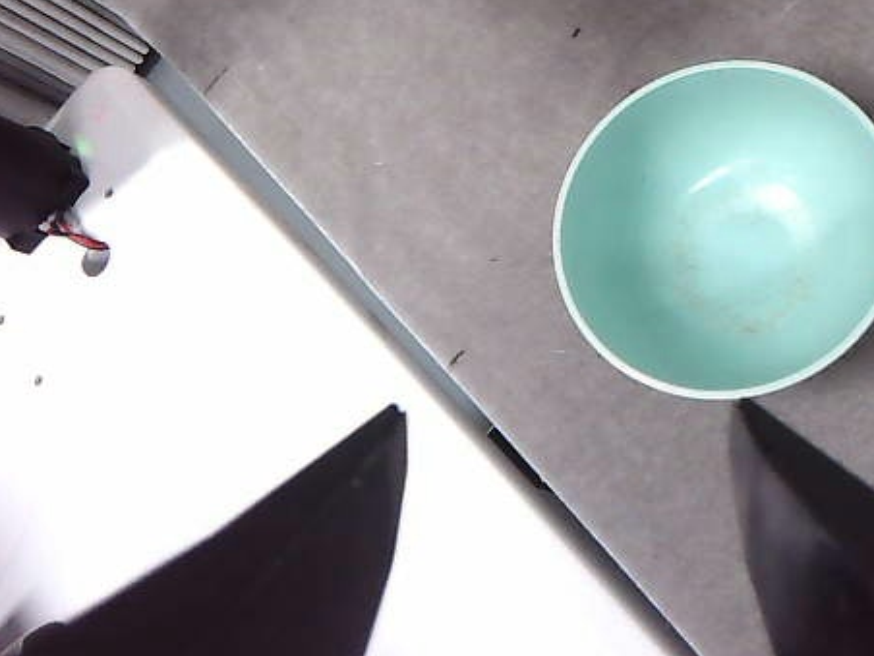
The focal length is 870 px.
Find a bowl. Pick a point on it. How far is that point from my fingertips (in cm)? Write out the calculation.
Where the fingertips would meet: pixel (571, 431), depth ≈ 12.3 cm
Bowl: pixel (731, 213), depth ≈ 34.6 cm
Ahead = object depth − fingertip depth = 34.6 − 12.3 = 22.3 cm
Right of the fingertips ≈ 6.6 cm
Down from the fingertips ≈ -3.3 cm
Straight-line distance = √(ahead² + right² + down²) = √(22.3² + 6.6² + (-3.3)²) = 23.5 cm
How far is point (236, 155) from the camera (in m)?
0.462
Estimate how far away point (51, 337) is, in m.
0.469
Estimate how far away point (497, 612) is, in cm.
34.2
